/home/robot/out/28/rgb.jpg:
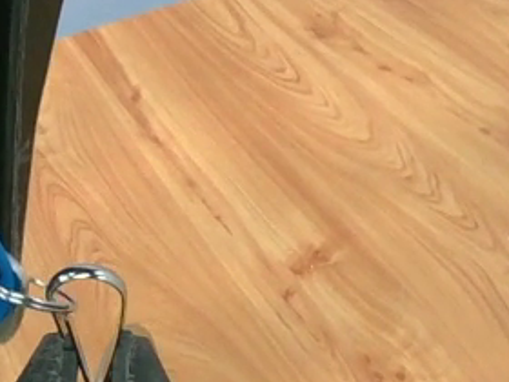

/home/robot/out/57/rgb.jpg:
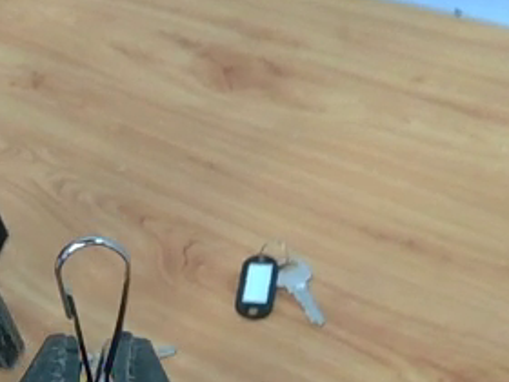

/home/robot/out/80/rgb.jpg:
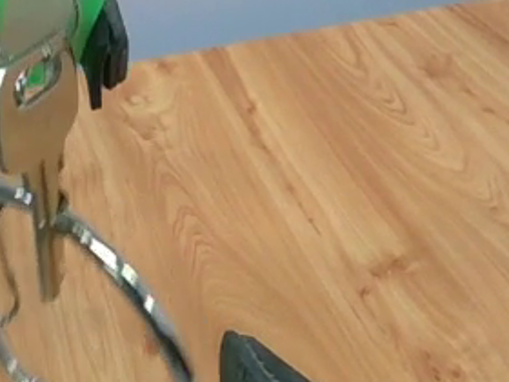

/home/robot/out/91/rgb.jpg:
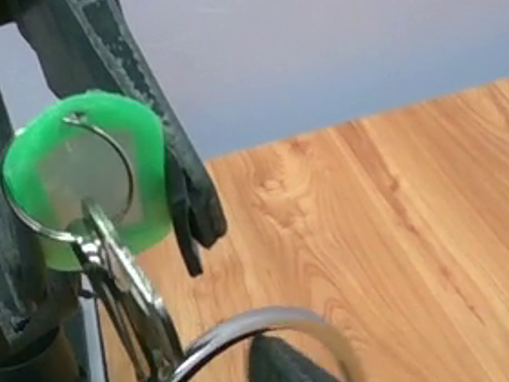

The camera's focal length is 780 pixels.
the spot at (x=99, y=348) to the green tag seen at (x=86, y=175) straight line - 48.3cm
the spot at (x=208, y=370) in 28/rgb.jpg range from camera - 42.2cm
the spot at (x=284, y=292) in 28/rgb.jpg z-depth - 46.6cm
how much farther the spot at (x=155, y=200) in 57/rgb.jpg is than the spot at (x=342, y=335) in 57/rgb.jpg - 8.4cm
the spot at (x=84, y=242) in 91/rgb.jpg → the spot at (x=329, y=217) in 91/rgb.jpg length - 56.0cm
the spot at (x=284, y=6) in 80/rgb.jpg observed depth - 82.7cm
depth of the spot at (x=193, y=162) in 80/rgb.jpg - 62.9cm
